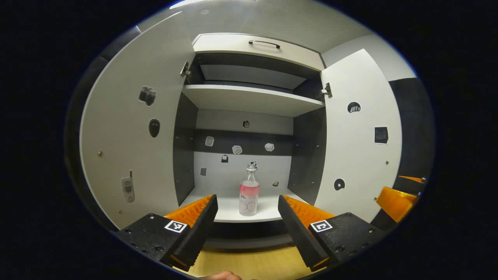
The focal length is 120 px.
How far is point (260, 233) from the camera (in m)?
0.40
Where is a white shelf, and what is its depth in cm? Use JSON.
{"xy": [249, 99], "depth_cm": 41.6}
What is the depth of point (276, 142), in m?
0.57
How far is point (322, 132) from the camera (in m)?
0.38
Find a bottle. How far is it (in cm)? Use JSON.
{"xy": [249, 190], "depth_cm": 33.0}
